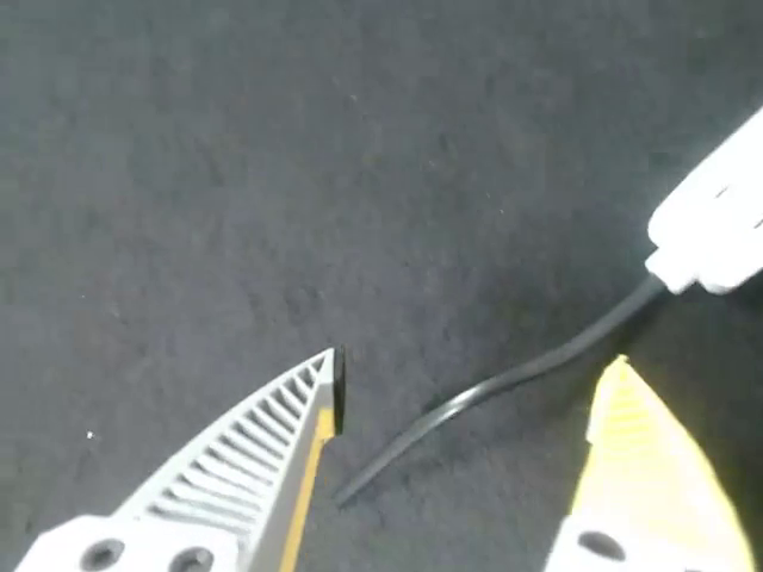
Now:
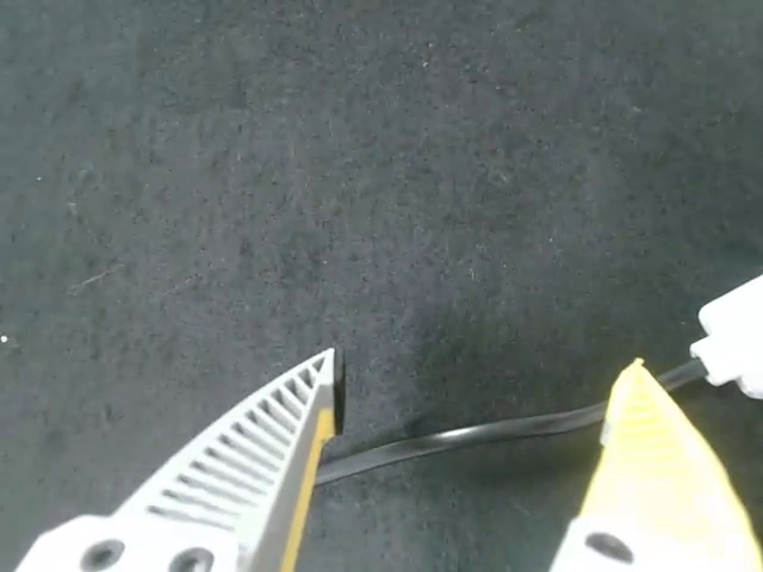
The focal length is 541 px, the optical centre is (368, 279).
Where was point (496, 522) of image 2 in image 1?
[526, 469]
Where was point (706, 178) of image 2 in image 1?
[620, 112]
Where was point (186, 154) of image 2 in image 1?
[183, 238]
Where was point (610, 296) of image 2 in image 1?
[567, 243]
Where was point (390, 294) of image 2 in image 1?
[381, 301]
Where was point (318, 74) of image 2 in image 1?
[269, 135]
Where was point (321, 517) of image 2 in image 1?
[379, 508]
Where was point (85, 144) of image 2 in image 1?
[102, 256]
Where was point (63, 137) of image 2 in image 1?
[84, 256]
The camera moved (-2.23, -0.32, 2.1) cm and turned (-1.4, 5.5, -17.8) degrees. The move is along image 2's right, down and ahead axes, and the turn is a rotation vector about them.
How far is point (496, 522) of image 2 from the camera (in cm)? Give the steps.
Match in image 1: (526, 469)
Lens distortion: small
Without the rotation = (526, 469) rotated by (1.4, -5.5, 17.8) degrees = (409, 481)
Shift in x = 409 - 496 = -87 px
Pixels from centre = 409 - 368 = 41 px
Depth = (focal length * move right - pixels from centre * move ahead) / shift = (541 * (-2.23) - 41 * 2.1) / (-87) = (-1206.43 - 86.1) / (-87) = -1292.53 / (-87) = 14.9 cm
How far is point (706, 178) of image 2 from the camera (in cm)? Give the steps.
Match in image 1: (620, 112)
Lens distortion: small
Without the rotation = (620, 112) rotated by (1.4, -5.5, 17.8) degrees = (600, 179)
Shift in x = 600 - 706 = -106 px
Pixels from centre = 600 - 368 = 232 px
Depth = (focal length * move right - pixels from centre * move ahead) / shift = (541 * (-2.23) - 232 * 2.1) / (-106) = (-1206.43 - 487.2) / (-106) = -1693.63 / (-106) = 16.0 cm
